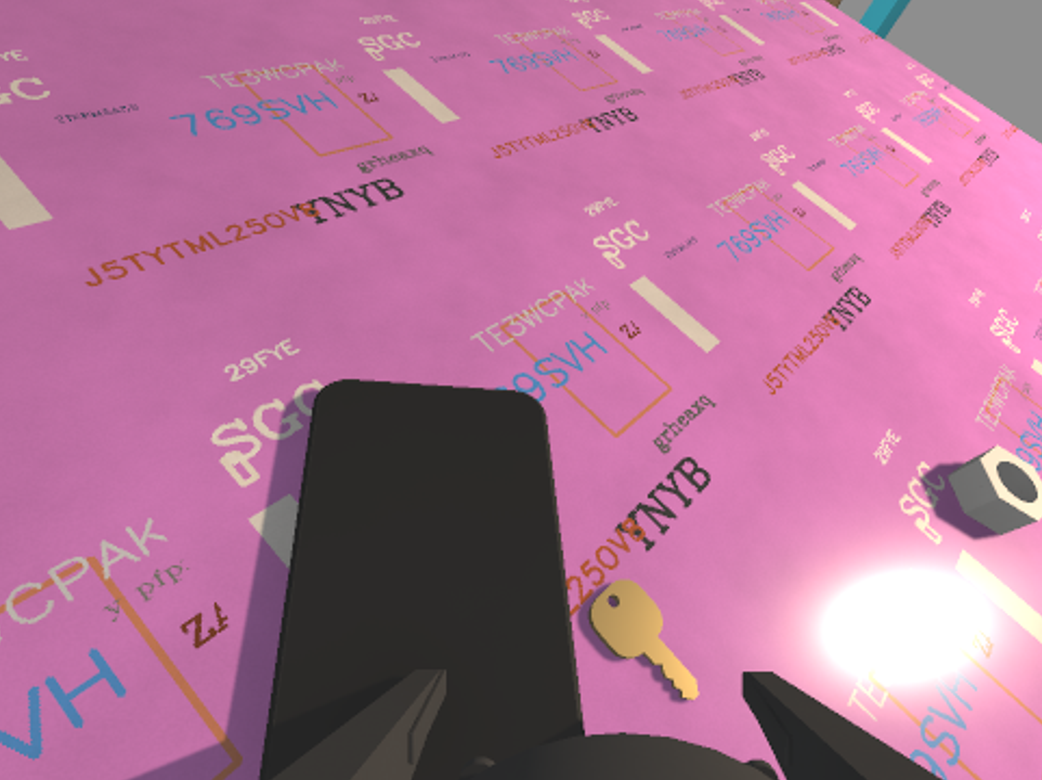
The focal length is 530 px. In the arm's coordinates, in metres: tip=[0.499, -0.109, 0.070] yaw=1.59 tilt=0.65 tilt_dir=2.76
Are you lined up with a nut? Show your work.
Nut: at (993, 497)
Spot straight below the gripper: (576, 690)
Gap right in the picture ≈ 0.184 m
Gap up in the picture ≈ 0.080 m
Picture right, in the arm's axes = (cos(yaw), sin(yaw)) = (cos(1.59), sin(1.59)) = (-0.019, 1.000)
Picture up, in the arm's axes = (-sin(yaw), cos(yaw)) = (-1.000, -0.019)
Move = gap right * picture right + gap up * picture up = 0.184 * (-0.019, 1.000) + 0.080 * (-1.000, -0.019) = (-0.083, 0.182) m
New position = tip + move = (0.499, -0.109) + (-0.083, 0.182) = (0.416, 0.073) m
Distance to move = sqrt((-0.083)^2 + 0.182^2) = 0.200 m
Lined up (within 0.02 m)? 0.200 >= 0.02, so no
